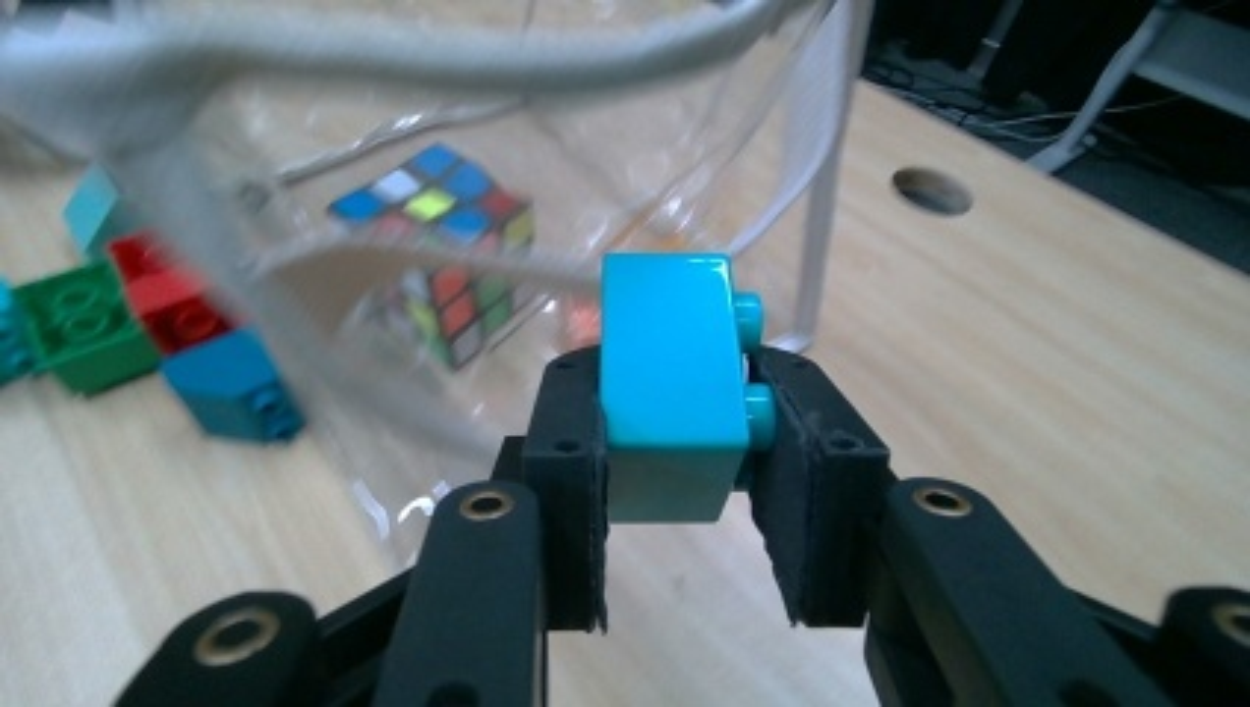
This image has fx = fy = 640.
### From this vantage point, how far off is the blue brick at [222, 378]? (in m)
0.217

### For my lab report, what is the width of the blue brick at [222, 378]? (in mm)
33

